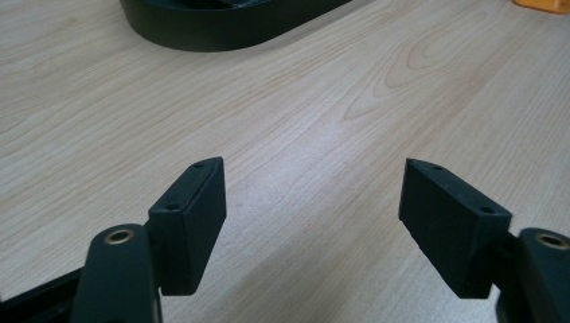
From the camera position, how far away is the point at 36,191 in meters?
0.139

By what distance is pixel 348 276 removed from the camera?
122mm

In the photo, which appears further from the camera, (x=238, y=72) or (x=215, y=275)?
(x=238, y=72)

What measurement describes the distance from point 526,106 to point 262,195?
0.184 m

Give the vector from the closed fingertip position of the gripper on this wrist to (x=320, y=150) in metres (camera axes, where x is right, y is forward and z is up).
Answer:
(0.010, 0.049, 0.013)

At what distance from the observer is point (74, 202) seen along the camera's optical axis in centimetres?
13.7

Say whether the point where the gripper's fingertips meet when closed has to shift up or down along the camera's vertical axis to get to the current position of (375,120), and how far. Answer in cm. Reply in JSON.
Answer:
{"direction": "up", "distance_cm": 3.1}

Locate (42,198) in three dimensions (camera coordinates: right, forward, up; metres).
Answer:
(-0.115, 0.137, -0.018)

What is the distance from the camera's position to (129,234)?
0.214 ft

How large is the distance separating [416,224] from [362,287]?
4.5 cm

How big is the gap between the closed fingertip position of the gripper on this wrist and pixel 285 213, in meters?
0.033

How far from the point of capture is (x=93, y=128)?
0.164m

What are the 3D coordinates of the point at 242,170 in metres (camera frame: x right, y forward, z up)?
(-0.021, 0.152, -0.005)

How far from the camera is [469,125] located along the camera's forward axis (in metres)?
0.178

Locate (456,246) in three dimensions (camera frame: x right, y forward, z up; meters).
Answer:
(0.043, 0.072, -0.021)

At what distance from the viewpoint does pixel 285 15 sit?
0.217m

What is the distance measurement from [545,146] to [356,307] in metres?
0.152

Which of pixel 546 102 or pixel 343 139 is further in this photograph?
pixel 546 102

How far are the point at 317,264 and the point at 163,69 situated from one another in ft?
0.531

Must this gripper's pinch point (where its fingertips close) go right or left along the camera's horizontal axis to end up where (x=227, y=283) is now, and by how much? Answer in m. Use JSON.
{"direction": "left", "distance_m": 0.034}

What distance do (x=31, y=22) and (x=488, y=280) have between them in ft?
1.055

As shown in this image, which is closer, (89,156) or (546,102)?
(89,156)

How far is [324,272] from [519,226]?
98 millimetres

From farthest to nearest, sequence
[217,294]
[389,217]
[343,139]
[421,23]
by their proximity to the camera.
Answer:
[421,23], [343,139], [389,217], [217,294]

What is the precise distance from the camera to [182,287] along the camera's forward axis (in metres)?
0.070

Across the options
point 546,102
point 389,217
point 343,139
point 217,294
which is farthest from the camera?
point 546,102

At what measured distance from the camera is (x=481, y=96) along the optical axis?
194mm
